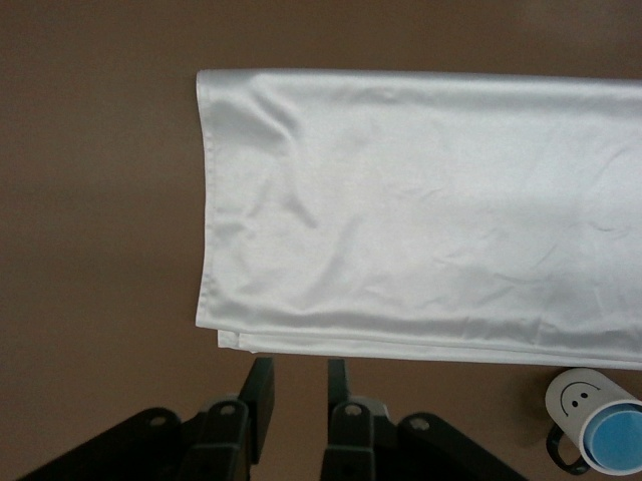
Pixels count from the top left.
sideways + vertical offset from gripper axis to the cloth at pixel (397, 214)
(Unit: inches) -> 4.0 inches to the right, 2.8 inches up
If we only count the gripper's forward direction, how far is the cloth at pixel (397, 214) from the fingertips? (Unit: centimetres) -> 32.4 centimetres
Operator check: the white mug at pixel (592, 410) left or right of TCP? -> right
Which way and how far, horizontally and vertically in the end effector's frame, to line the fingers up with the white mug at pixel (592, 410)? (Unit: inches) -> 12.5 inches to the right, 6.0 inches down
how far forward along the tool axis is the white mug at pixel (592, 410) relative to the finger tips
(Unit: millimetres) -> 266 millimetres
